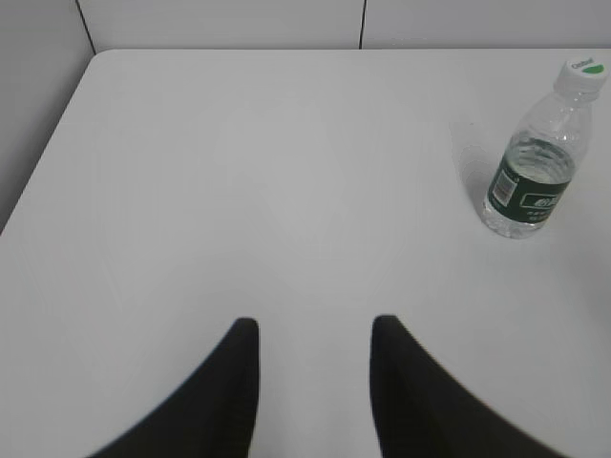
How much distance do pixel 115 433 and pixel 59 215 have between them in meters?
0.24

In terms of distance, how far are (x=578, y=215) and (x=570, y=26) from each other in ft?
1.18

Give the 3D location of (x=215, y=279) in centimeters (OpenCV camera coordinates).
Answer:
(-8.2, 6.0, 42.7)

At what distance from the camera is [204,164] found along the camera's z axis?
1.750 ft

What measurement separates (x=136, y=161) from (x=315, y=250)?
23.8cm

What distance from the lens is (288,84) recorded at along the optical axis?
64.6 cm

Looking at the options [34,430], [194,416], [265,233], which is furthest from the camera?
[265,233]

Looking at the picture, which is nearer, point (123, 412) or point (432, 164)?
point (123, 412)

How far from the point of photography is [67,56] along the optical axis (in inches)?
25.17

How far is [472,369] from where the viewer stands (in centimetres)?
37.0

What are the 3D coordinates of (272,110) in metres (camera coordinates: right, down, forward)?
(-0.042, -0.133, 0.605)

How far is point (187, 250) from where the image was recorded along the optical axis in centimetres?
44.9

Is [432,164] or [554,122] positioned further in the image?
[432,164]

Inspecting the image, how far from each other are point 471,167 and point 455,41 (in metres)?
0.27

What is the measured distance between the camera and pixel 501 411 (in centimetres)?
34.8

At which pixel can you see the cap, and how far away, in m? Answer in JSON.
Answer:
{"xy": [583, 72], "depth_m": 0.351}

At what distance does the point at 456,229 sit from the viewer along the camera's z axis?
468 millimetres

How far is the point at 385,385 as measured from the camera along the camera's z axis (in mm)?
102
